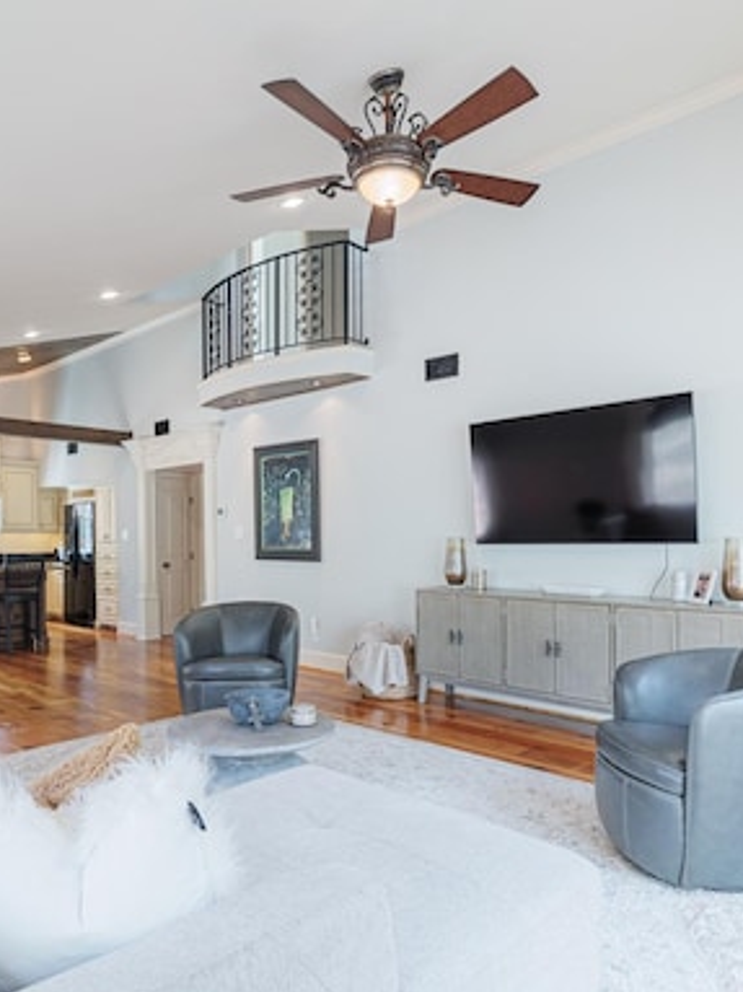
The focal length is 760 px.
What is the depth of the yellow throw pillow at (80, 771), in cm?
162.6
